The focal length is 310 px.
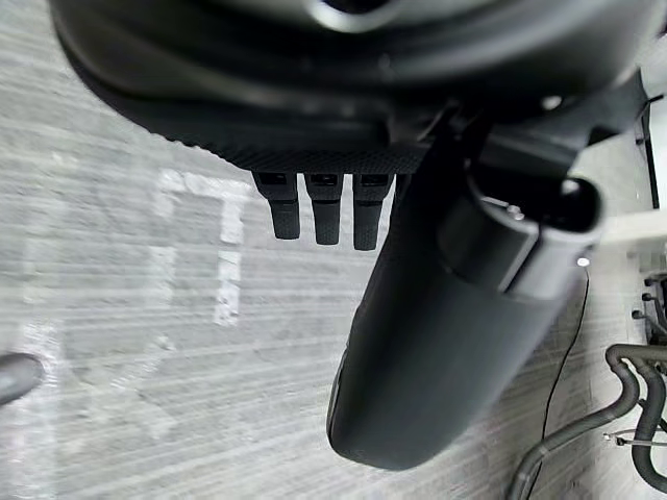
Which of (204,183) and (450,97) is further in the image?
(204,183)

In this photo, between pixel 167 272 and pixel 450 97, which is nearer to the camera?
pixel 450 97

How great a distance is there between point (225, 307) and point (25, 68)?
1.594 feet

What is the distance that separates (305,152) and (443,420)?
0.204ft

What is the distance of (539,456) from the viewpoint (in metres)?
1.04

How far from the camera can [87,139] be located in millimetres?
506

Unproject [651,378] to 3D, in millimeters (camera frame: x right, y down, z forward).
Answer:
(862, 330, 879)

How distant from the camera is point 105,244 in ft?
1.69

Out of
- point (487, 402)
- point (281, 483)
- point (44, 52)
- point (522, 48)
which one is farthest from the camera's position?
point (281, 483)

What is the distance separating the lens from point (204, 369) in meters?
0.59

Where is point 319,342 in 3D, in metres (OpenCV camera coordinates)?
(-0.071, 0.188, 0.744)

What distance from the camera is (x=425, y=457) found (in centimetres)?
7.2

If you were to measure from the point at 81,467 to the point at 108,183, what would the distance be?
1.482 ft

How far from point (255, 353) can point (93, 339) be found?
273 millimetres

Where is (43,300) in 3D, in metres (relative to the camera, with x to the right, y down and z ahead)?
(-0.462, 0.057, 0.465)

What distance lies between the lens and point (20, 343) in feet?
1.46

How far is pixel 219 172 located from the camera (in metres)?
0.64

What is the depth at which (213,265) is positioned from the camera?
616mm

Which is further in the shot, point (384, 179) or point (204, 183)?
point (204, 183)

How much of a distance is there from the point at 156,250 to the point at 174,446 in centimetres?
34.9

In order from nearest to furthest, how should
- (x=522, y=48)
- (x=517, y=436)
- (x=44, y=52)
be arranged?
(x=522, y=48) → (x=44, y=52) → (x=517, y=436)

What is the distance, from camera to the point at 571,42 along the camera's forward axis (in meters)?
0.04

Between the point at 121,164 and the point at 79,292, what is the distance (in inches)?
8.80
